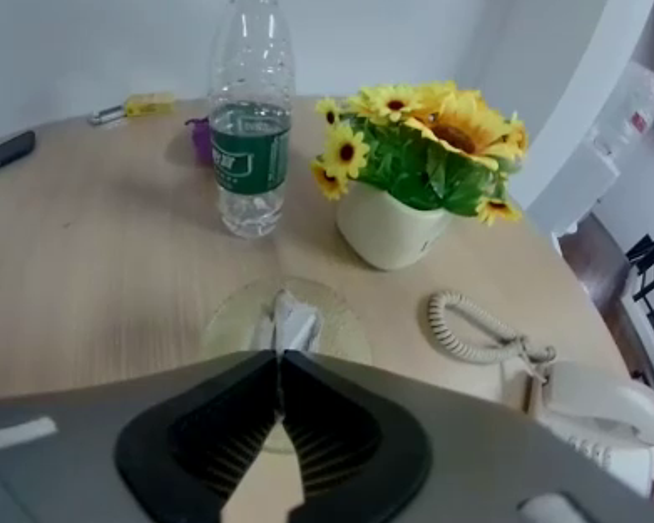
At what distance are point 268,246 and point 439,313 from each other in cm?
18.0

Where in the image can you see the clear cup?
(219, 318)

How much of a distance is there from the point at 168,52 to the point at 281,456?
23.10 inches

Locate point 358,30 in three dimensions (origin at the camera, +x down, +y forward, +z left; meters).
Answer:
(-0.477, 0.410, -0.087)

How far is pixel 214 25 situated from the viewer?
30.4cm

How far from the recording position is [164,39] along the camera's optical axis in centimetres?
28.3

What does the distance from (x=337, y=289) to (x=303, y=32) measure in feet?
1.611

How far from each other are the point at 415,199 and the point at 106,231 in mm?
309

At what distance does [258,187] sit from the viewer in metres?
0.191

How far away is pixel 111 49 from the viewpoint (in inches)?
9.72

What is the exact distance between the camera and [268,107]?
0.481 ft

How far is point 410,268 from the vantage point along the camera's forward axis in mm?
276

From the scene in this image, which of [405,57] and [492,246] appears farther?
[405,57]

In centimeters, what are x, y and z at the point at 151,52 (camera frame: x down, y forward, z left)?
(-37.0, 28.9, 30.0)

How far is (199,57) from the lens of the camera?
1.111ft

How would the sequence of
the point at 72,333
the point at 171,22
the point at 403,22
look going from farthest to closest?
the point at 403,22, the point at 171,22, the point at 72,333

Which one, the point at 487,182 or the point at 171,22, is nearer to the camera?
the point at 487,182

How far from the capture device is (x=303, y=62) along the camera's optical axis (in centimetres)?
43.0
